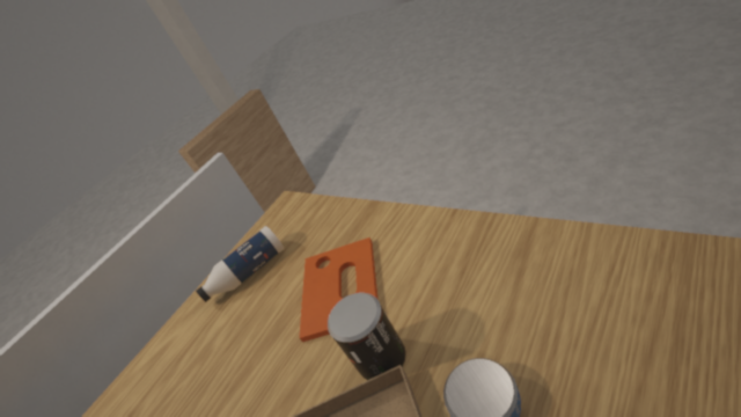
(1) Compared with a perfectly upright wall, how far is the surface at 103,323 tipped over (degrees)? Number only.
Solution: 0
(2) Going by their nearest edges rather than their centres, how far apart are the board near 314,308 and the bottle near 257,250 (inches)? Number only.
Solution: 2.7
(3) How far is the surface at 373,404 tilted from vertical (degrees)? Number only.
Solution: 90
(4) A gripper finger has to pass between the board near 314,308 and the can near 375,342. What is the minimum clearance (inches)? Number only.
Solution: 1.2
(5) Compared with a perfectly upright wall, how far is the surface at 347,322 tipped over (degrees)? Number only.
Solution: 90
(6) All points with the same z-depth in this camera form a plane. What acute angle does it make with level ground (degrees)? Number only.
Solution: 54
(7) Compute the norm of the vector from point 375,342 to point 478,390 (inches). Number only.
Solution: 5.2
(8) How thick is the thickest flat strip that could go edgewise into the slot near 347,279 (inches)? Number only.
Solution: 1.3
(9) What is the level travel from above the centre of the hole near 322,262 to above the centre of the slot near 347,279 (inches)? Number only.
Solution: 3.0
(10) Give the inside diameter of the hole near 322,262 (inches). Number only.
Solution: 1.2
